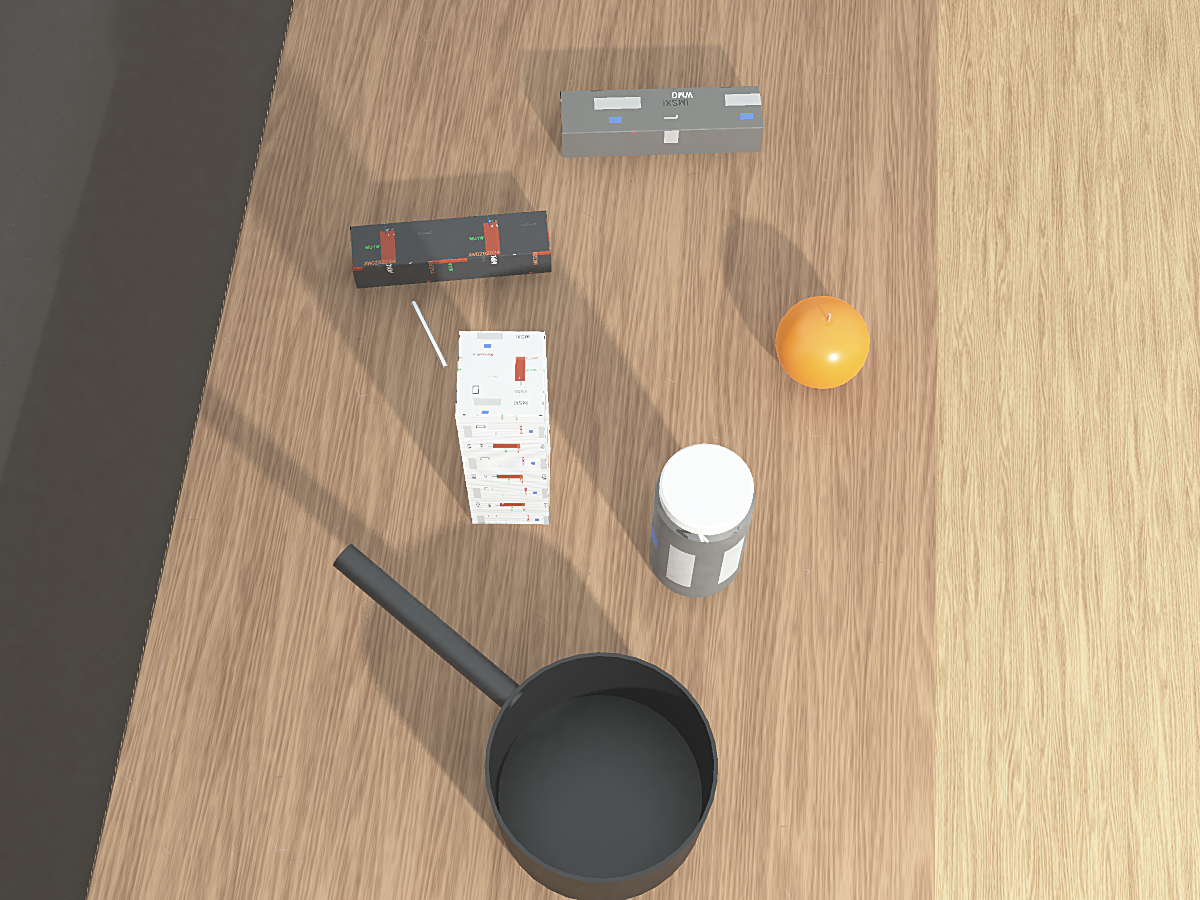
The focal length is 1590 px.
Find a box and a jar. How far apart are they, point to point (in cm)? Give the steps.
Box: pixel (504, 425), depth ≈ 117.1 cm
Jar: pixel (701, 520), depth ≈ 118.4 cm
Offset across the image ≈ 16.2 cm
Depth offset = 118.4 - 117.1 = 1.3 cm
Distance = sqrt(offset across the image^2 + depth offset^2) = sqrt(16.2^2 + 1.3^2) = 16.3 cm
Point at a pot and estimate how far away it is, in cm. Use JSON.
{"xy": [579, 757], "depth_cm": 124.9}
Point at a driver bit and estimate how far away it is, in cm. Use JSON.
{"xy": [429, 334], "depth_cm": 141.3}
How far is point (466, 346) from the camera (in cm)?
118.1
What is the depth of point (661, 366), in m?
1.406
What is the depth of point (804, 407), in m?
1.390
